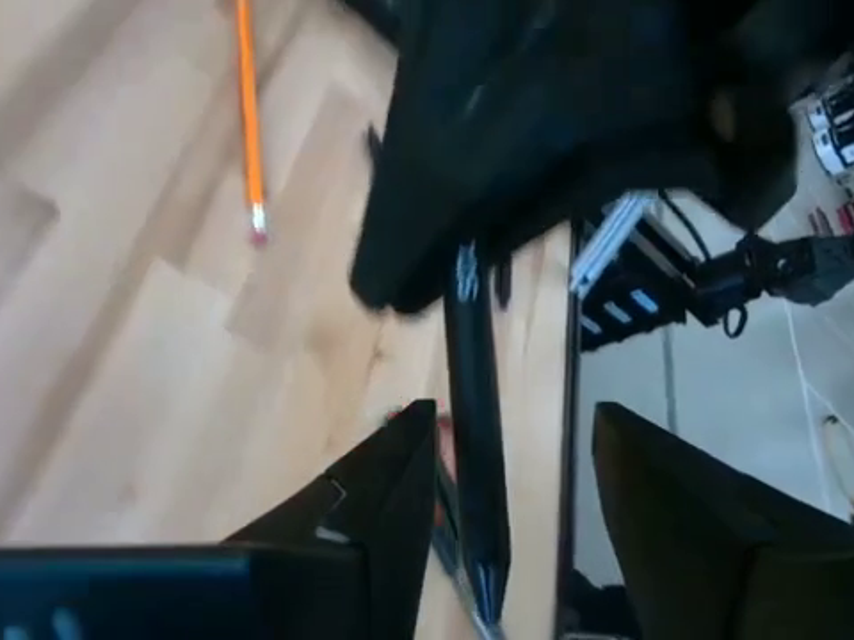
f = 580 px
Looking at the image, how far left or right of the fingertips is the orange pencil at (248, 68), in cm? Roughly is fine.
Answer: 15 cm left
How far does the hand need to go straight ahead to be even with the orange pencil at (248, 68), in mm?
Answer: 295 mm
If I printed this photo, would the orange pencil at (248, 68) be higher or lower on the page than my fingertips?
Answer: higher
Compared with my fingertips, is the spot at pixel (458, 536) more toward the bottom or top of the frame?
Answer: bottom
